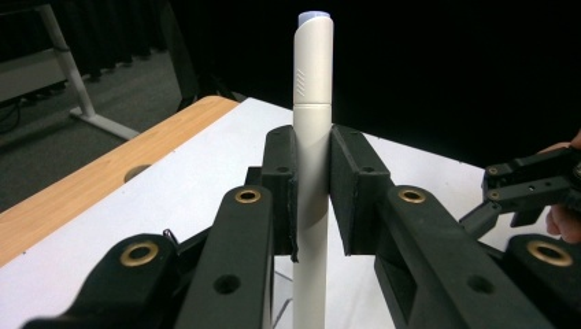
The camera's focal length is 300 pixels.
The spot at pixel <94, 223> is 0.0 cm above the table.
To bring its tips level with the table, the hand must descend 19.6 cm.
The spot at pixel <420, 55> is 7.2 cm above the table.
